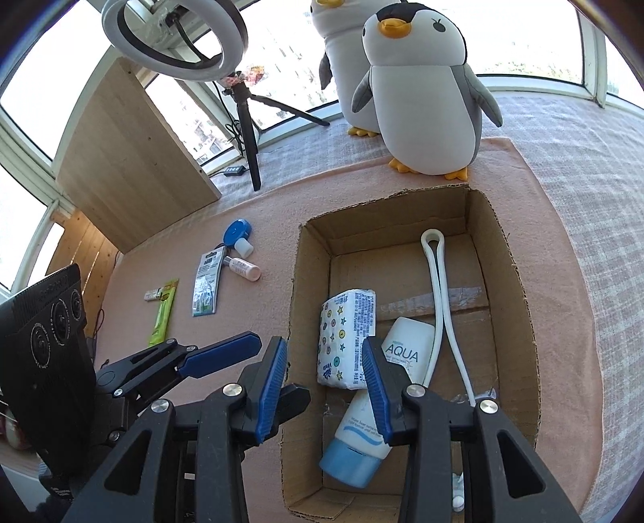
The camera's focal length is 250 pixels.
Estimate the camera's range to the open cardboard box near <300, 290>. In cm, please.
Depth: 21.2 centimeters.

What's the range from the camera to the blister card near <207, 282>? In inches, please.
Maybe 13.9 inches.

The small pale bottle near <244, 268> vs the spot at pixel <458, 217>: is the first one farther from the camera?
yes

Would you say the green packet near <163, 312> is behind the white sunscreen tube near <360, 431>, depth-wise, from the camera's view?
yes

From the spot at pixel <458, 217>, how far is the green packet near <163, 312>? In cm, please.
Around 46.4 centimeters, point to point.

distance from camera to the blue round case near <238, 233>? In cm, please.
Looks like 36.3 centimeters.

